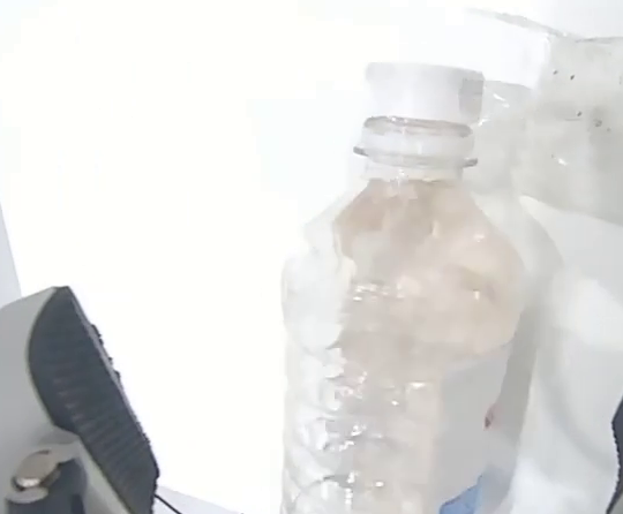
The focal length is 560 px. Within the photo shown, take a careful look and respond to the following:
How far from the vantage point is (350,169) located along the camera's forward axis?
0.189 m

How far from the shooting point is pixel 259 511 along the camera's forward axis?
25.7 cm

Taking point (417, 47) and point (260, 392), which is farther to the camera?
point (260, 392)

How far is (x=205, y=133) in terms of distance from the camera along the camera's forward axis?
0.705 feet

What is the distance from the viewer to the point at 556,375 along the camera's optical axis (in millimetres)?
169

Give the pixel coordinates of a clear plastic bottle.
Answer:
(398, 250)

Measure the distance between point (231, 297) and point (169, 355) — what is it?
0.168 feet

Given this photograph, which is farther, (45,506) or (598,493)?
(598,493)

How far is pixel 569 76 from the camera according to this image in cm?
14.8

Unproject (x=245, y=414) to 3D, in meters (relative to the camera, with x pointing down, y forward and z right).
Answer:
(0.070, 0.243, -0.029)

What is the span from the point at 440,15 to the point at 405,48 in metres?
0.014

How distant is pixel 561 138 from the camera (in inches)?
6.02

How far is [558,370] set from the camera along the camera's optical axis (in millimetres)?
168

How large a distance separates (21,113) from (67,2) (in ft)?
0.189

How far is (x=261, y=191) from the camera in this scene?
209 mm

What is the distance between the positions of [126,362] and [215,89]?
0.141m

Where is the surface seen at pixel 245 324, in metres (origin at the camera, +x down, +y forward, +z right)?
(0.028, 0.230, -0.027)

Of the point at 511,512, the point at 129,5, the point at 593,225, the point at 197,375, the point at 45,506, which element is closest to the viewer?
the point at 45,506
